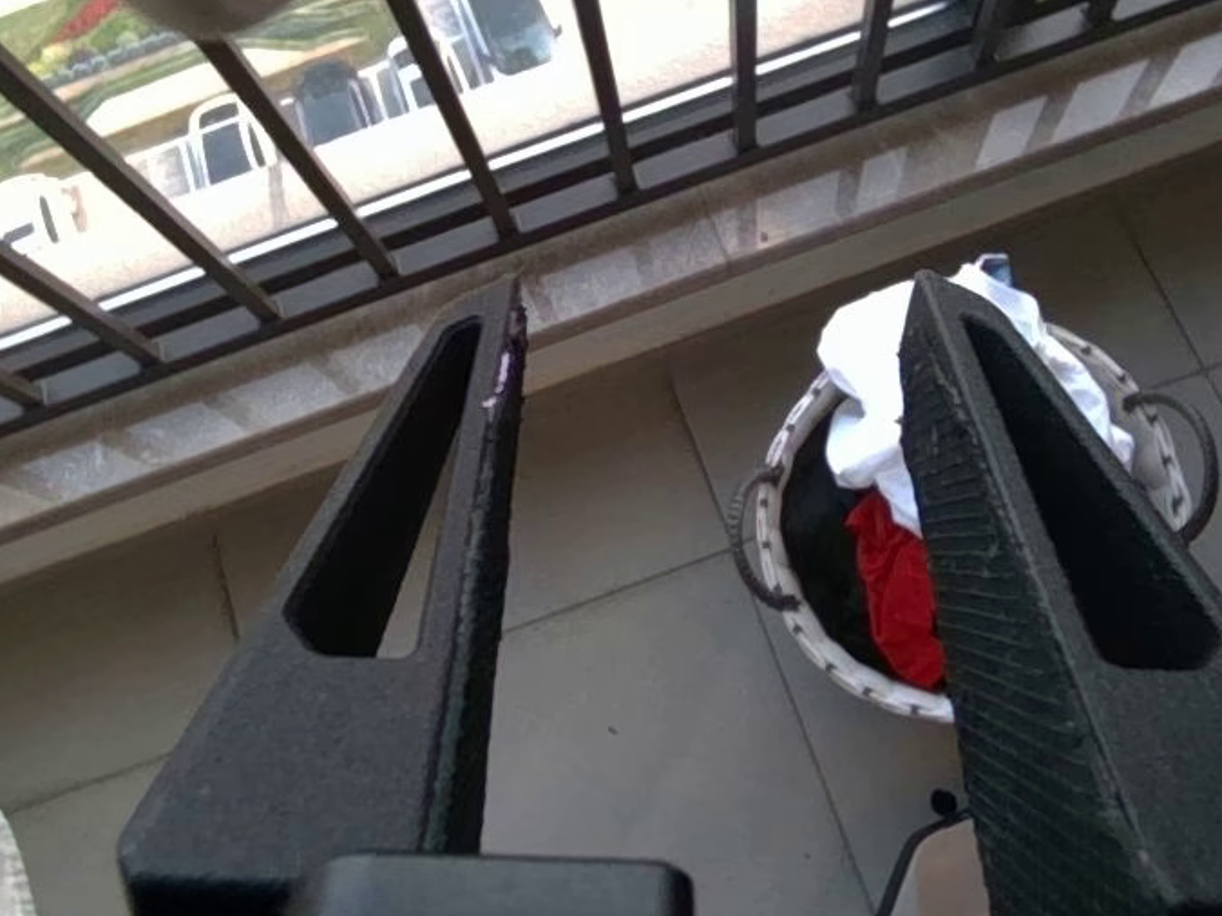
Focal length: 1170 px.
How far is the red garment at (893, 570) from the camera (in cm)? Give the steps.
True size ≈ 18.7 cm
Edge pixels: (876, 493), (919, 686)
Size in the image = √((919 - 876)² + (686 - 493)²) = 198 px
Depth = focal length × true size / size in the image = 1170 × 18.7 / 198 = 110.5 cm
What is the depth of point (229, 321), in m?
1.26
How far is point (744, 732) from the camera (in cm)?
140.6
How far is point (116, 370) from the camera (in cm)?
126.3
